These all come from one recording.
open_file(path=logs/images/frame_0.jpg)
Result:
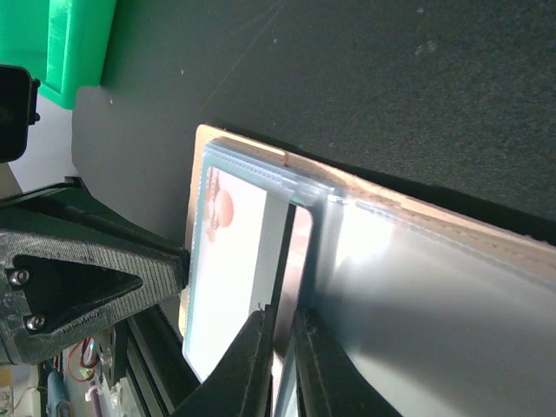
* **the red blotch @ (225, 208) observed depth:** 11.5 cm
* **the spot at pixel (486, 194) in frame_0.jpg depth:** 6.2 cm
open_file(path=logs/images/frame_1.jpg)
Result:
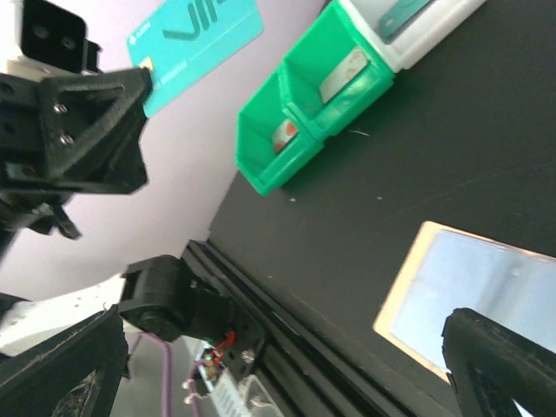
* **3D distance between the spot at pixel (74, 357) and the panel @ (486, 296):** 24.4 cm
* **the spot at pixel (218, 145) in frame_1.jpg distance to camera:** 73.8 cm
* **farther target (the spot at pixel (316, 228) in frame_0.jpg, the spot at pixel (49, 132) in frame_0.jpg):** the spot at pixel (49, 132) in frame_0.jpg
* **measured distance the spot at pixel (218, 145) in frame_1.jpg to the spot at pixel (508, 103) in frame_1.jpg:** 55.7 cm
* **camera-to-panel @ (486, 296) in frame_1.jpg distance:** 22.8 cm
